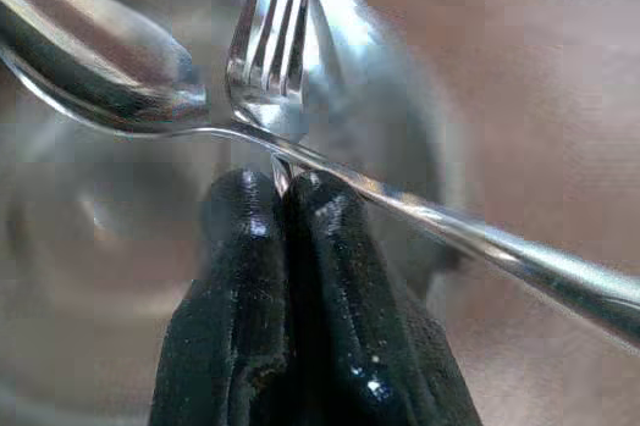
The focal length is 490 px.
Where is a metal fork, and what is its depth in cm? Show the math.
Location: (265, 78)
Opposite edges: (229, 53), (302, 53)
Size in pixels = 302 - 229 = 73 px
Real size ~ 2.0 cm
Depth = focal length * real size / size in pixels = 490 * 2.0 / 73 = 13.4 cm
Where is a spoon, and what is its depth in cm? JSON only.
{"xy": [99, 62], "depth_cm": 13.6}
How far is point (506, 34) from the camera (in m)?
0.212
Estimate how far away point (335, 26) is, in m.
0.191
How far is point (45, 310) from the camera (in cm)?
13.1
